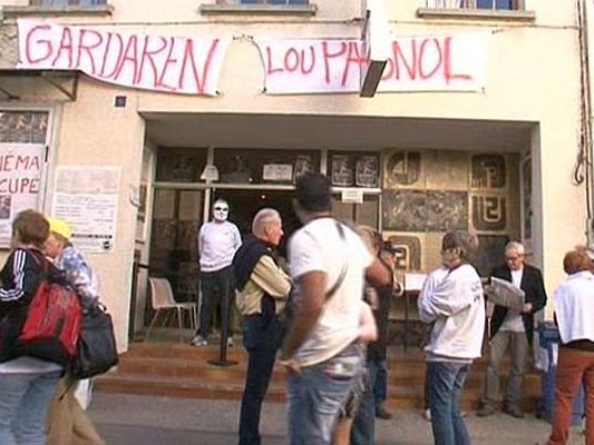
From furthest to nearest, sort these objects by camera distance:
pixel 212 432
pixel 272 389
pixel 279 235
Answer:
pixel 272 389 → pixel 212 432 → pixel 279 235

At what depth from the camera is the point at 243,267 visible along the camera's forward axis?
499 cm

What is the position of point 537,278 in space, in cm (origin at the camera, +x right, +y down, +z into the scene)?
(252, 59, 728)

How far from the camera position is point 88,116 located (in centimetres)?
855

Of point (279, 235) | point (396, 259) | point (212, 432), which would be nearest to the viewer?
point (279, 235)

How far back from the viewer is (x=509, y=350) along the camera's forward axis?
7.26 meters

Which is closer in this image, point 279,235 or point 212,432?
point 279,235

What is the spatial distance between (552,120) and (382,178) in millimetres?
2509

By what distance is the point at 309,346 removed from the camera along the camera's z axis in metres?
3.13

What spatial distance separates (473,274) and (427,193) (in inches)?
197

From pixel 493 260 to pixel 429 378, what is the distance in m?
5.19

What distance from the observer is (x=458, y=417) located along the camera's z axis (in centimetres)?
470

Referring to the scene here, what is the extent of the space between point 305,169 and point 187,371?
3530 mm

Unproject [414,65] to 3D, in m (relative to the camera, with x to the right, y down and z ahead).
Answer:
(1.40, -1.88, 8.33)

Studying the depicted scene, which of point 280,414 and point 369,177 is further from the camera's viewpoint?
point 369,177

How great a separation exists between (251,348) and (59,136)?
470cm

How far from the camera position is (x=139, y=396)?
7.41 m

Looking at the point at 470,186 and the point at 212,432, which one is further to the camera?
the point at 470,186

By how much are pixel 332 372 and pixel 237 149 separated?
7.23 metres

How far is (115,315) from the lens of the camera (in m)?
8.20

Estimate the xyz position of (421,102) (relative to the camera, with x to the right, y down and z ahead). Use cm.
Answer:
(148, -143, 830)

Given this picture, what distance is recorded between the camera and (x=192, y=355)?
322 inches

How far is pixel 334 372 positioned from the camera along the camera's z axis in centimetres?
315
